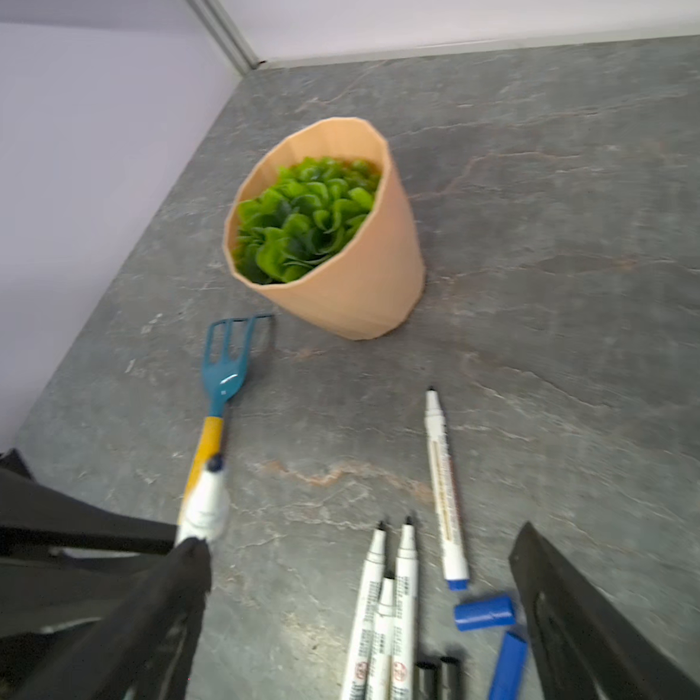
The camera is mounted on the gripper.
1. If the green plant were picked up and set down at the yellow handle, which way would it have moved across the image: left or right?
Left.
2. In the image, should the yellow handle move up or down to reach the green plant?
Up.
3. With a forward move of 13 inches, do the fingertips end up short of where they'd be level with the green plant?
No.
